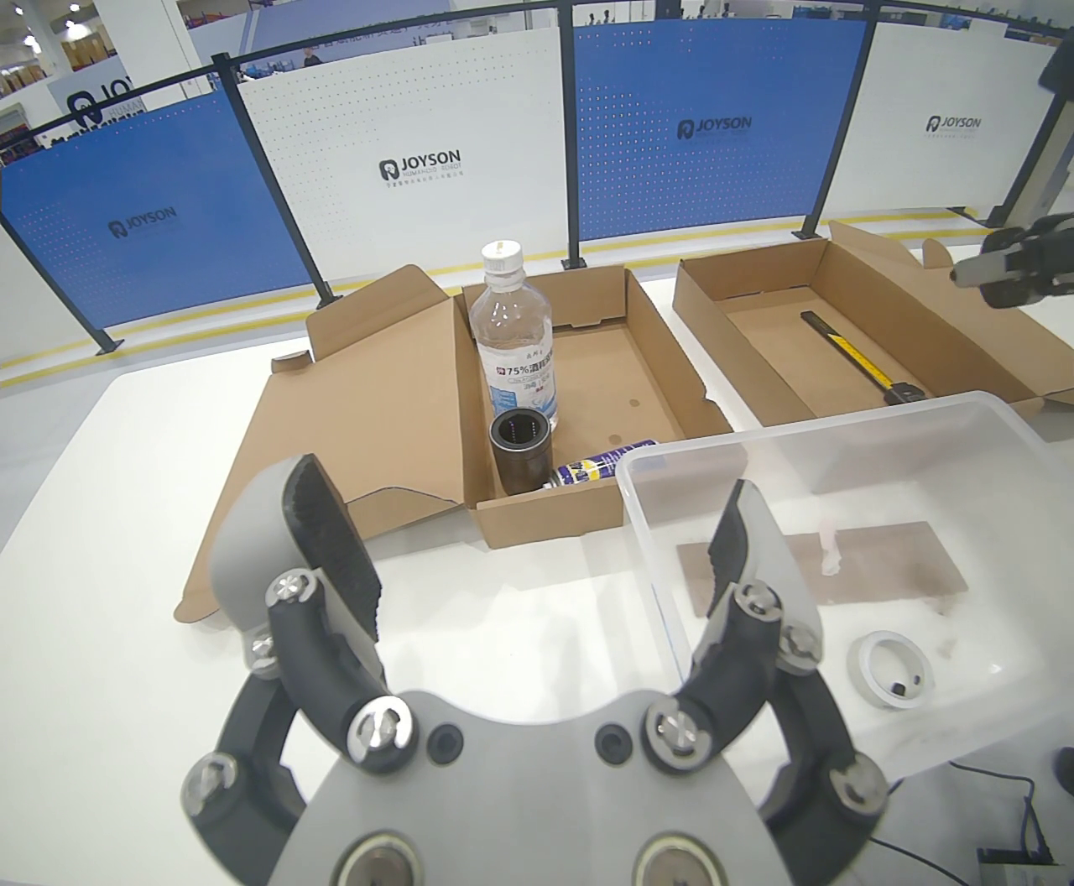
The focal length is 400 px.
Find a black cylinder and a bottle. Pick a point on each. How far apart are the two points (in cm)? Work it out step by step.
Black cylinder: pixel (520, 454), depth ≈ 31.7 cm
Bottle: pixel (513, 354), depth ≈ 32.2 cm
Difference across the image ≈ 8.0 cm
Depth difference = 32.2 - 31.7 = 0.5 cm
Distance = sqrt(difference across the image^2 + depth difference^2) = sqrt(8.0^2 + 0.5^2) = 8.0 cm
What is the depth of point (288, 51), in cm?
158.7
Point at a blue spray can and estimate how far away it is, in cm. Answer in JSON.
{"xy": [592, 468], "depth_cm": 33.0}
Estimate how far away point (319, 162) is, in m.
1.86
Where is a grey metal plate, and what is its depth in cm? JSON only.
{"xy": [520, 805], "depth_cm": 5.4}
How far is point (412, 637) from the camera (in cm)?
30.3
